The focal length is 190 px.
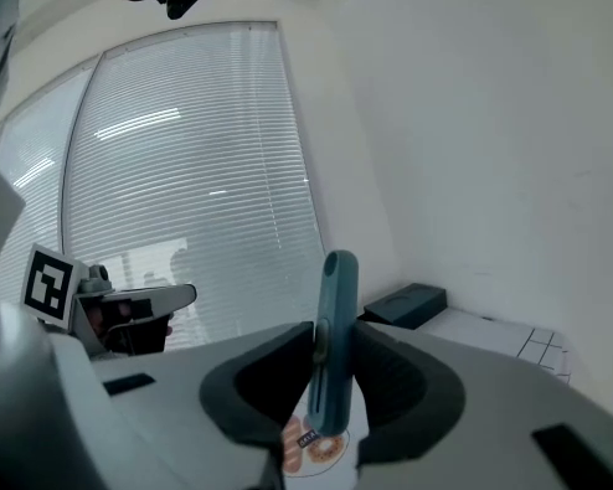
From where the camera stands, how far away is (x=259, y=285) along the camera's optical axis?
65.4cm

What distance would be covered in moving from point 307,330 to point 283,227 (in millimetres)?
587

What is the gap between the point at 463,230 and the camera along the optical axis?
0.39 m

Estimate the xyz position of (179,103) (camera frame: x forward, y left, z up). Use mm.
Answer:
(584, 539, 556)

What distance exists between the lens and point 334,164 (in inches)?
26.66

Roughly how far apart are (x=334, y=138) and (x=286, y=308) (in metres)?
0.68

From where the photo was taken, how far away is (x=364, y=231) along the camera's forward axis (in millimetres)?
693

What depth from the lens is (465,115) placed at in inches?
11.37

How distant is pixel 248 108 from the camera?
0.65 metres

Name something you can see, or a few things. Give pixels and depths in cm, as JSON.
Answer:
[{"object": "teal utility knife", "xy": [336, 290], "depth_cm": 11.1}]

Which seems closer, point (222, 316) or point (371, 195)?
point (222, 316)

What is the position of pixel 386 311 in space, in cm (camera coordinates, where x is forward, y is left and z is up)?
(49.6, -22.6, -19.7)

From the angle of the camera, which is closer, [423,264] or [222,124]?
[423,264]

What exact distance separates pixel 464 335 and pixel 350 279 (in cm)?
47.0

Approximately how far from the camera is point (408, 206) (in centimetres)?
56.9

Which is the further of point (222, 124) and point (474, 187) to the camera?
point (222, 124)

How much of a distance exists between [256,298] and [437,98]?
83.4 cm

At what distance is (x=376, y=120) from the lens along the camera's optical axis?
0.60 metres
